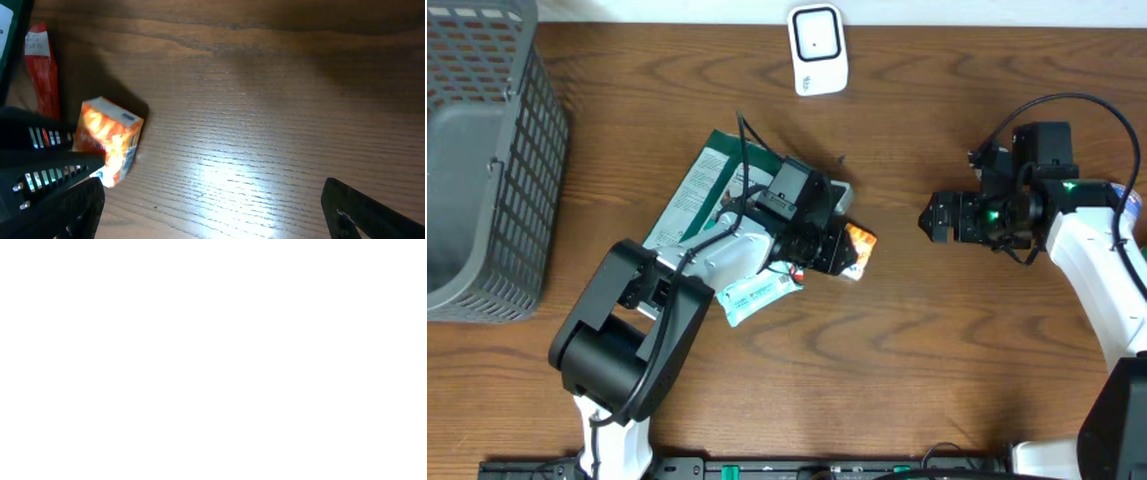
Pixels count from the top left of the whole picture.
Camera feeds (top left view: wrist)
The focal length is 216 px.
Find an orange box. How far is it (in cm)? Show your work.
Location: (109, 135)
Edge pixels: (76, 134), (136, 150)
Apparent span = sqrt((136 - 76)^2 + (150 - 134)^2) = 62 px
Actual span ≈ 5.7 cm
Distance = focal length * actual span / apparent span = 216 * 5.7 / 62 = 19.9 cm
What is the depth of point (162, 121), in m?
0.207
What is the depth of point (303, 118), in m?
0.167
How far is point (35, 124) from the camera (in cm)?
19.5
